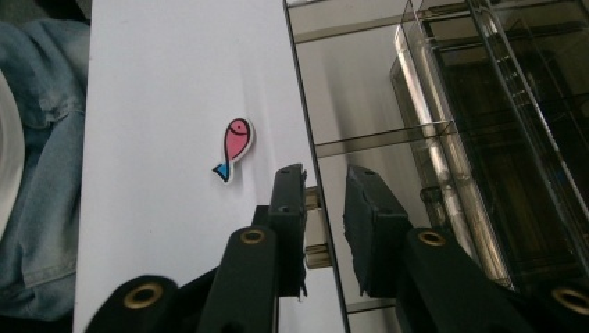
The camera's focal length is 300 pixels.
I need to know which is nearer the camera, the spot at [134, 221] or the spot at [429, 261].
I'd say the spot at [429, 261].
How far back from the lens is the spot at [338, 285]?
Close to 7.7 inches.
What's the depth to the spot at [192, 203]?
The camera is 8.7 inches from the spot at [192, 203].
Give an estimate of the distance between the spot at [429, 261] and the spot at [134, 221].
Close to 8.5 inches.
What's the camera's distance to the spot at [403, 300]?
I'd say 2.8 inches.
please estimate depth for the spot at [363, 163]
Somewhere near 8.8 inches.
